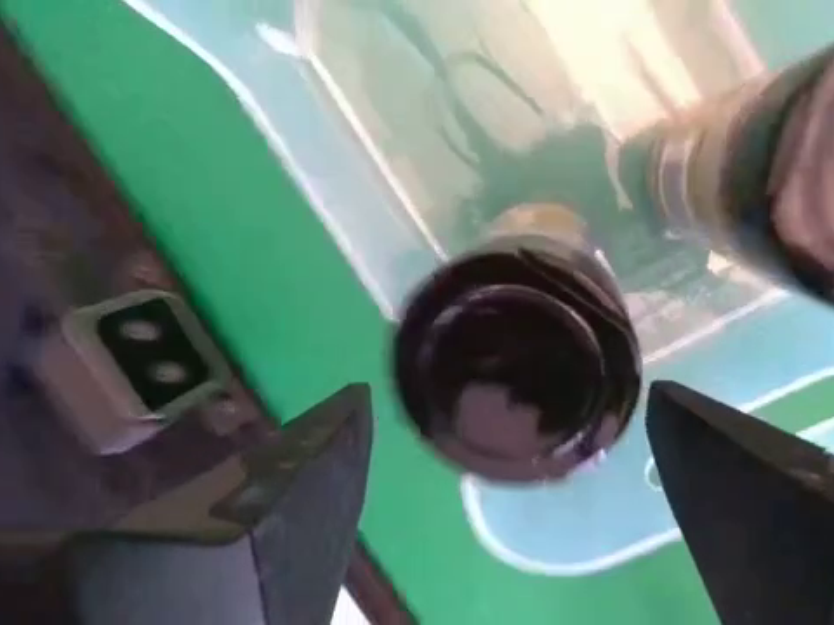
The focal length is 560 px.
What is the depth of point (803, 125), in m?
0.079
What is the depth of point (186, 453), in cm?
24.6
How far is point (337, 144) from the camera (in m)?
0.204
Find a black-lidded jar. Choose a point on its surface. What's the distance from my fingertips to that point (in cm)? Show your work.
Where the fingertips would meet: pixel (513, 405), depth: about 10.9 cm
Black-lidded jar: pixel (515, 348), depth: about 9.7 cm
Forward = object depth - fingertip depth = 9.7 - 10.9 = -1.2 cm
Right of the fingertips: about -0.1 cm
Down from the fingertips: about -1.2 cm
Distance = sqrt(forward^2 + right^2 + down^2) = sqrt((-1.2)^2 + (-0.1)^2 + (-1.2)^2) = 1.7 cm
